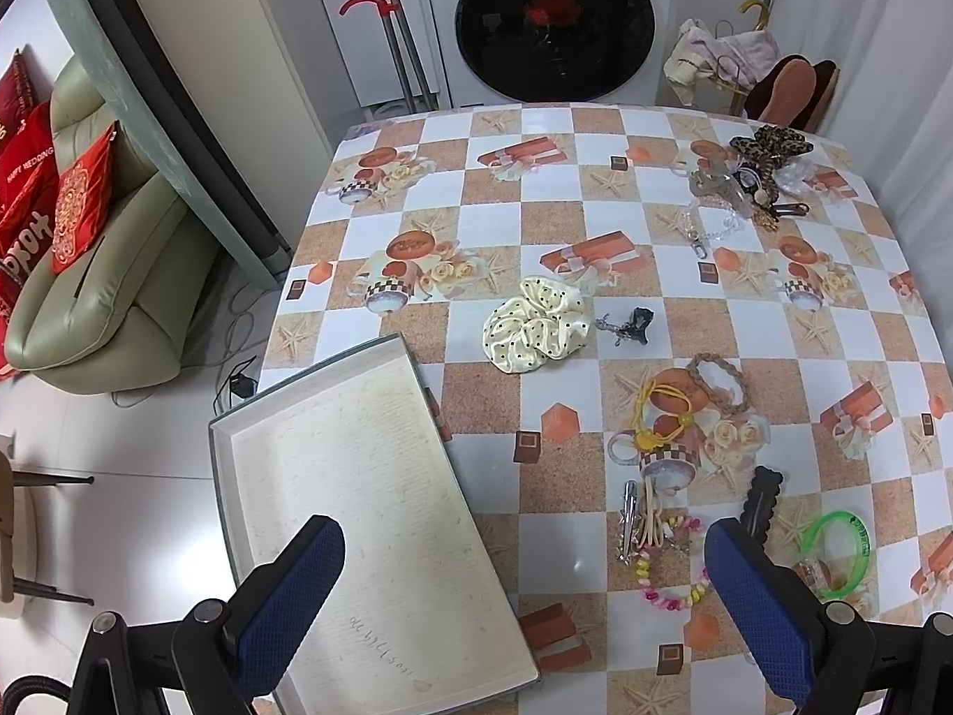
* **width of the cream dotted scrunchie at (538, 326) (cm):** 9.3
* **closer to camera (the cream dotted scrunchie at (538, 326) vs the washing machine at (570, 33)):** cream dotted scrunchie
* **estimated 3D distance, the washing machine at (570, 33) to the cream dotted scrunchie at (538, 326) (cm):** 93.9
